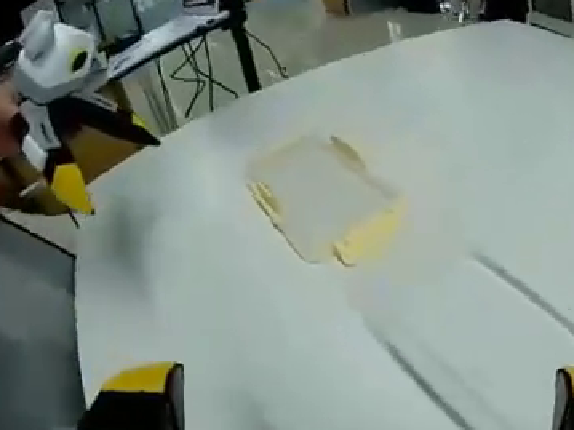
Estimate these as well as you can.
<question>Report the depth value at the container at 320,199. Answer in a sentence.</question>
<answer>Seen from the camera, the container at 320,199 lies at a depth of 33.5 cm.</answer>
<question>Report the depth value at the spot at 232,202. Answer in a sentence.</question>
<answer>Seen from the camera, the spot at 232,202 lies at a depth of 37.2 cm.</answer>
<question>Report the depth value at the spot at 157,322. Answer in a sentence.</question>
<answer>Seen from the camera, the spot at 157,322 lies at a depth of 27.9 cm.</answer>
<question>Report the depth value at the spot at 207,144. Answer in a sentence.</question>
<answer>Seen from the camera, the spot at 207,144 lies at a depth of 49.2 cm.</answer>
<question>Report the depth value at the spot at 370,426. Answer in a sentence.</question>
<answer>Seen from the camera, the spot at 370,426 lies at a depth of 17.5 cm.</answer>
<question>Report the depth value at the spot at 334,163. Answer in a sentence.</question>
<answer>Seen from the camera, the spot at 334,163 lies at a depth of 37.3 cm.</answer>
